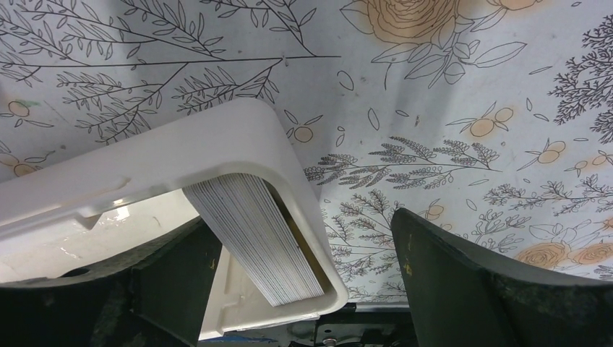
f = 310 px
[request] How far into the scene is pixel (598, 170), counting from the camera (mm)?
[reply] That's 176 mm.
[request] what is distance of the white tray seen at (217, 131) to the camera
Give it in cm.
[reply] Estimated at 11.6 cm.
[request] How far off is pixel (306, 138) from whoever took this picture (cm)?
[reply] Depth: 15.7 cm.
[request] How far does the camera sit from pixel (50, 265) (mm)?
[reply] Its depth is about 202 mm.
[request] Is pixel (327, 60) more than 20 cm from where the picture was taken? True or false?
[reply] False.
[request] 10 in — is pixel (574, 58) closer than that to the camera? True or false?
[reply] True.
